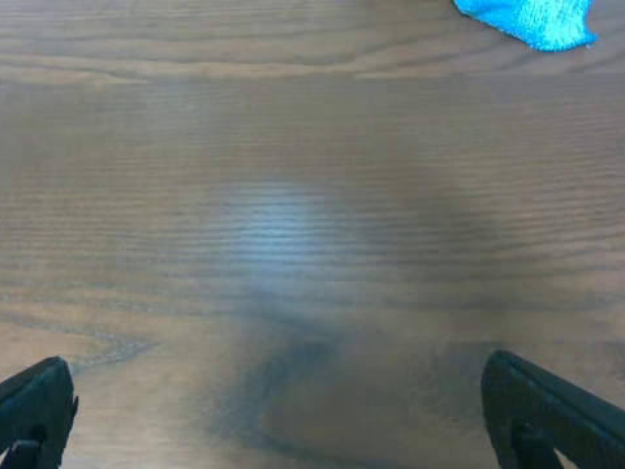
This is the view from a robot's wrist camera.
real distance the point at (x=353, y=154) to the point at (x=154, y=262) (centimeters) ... 13
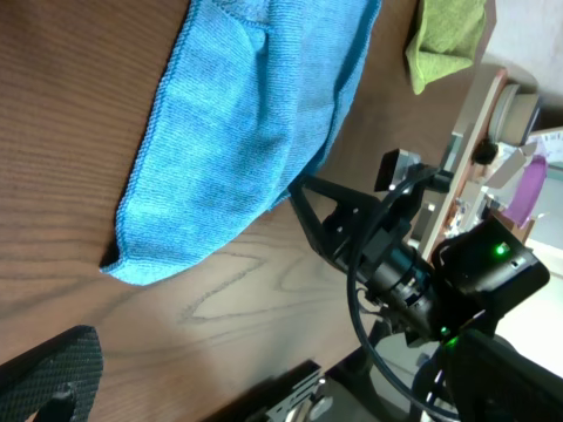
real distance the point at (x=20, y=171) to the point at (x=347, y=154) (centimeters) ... 36
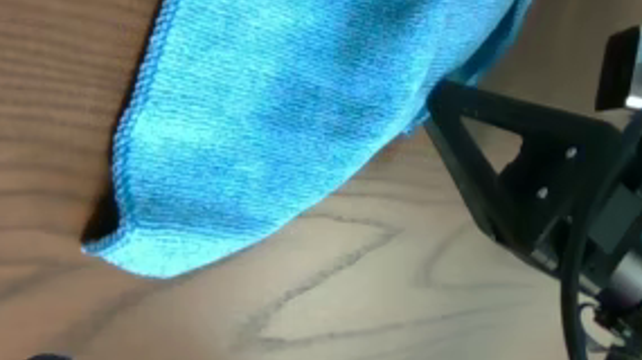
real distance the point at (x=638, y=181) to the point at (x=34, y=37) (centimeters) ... 23
